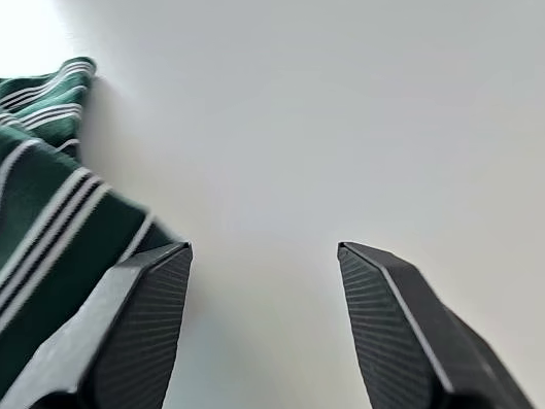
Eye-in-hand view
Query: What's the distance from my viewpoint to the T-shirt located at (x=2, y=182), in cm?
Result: 12 centimetres
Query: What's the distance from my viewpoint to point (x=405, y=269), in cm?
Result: 7 centimetres
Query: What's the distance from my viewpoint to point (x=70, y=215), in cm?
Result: 12 centimetres
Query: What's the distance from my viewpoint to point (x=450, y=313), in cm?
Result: 6 centimetres
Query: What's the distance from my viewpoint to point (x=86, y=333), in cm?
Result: 5 centimetres
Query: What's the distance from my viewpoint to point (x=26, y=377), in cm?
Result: 5 centimetres
